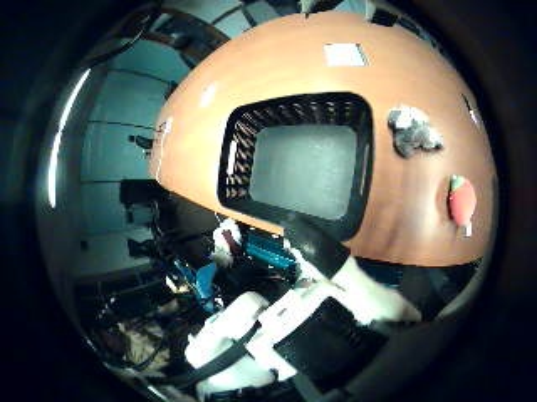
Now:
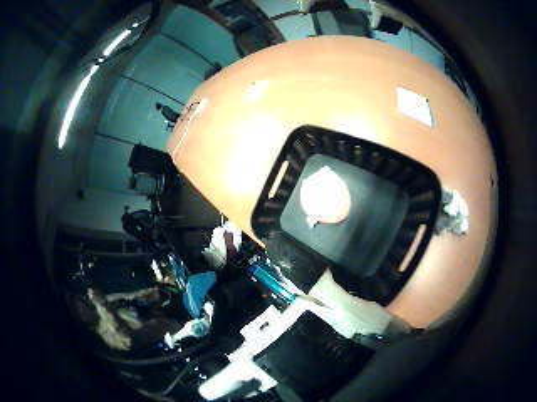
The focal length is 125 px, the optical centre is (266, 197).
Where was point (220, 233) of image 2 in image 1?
[219, 233]
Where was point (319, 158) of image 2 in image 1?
[268, 130]
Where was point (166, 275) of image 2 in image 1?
[180, 285]
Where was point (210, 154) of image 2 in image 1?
[186, 163]
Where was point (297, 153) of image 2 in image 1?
[244, 131]
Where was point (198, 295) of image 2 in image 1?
[206, 287]
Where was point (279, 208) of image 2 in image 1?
[244, 183]
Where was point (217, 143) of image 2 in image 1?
[189, 150]
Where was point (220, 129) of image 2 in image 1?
[188, 138]
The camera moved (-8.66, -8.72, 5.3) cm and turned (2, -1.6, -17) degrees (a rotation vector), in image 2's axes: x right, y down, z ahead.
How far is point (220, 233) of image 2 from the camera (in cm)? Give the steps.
Same point in image 1: (219, 233)
Lens distortion: small
With the camera's turn undone = (219, 233) rotated by (-2, 1.6, 17) degrees = (213, 222)
Shift in y = 222 - 233 = -11 px
Pixels from centre = 222 - 197 = 25 px
Depth = (focal length * move down - pixels from centre * move ahead) / shift = (125 * (-8.72) - 25 * 5.3) / (-11) = (-1090 - 132.5) / (-11) = -1222.5 / (-11) = 111.1 cm
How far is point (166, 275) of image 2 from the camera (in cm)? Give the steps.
Same point in image 1: (180, 285)
Lens distortion: too large to triangulate
Estimated depth: about 62.9 cm
